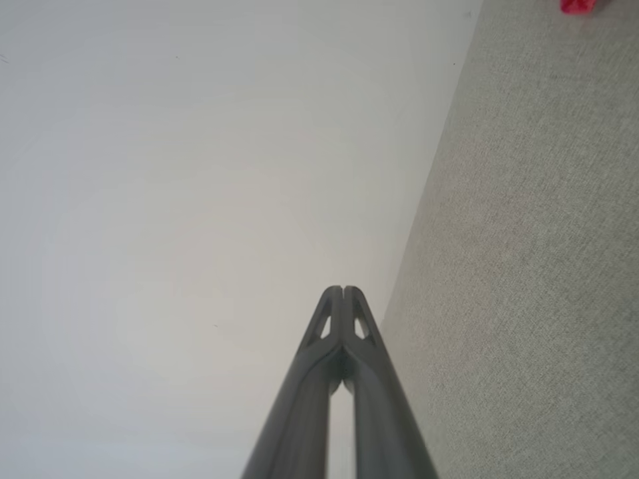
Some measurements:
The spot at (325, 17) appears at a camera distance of 18.3 in.
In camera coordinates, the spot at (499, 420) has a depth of 7.3 in.
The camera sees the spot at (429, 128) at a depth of 20.3 in.
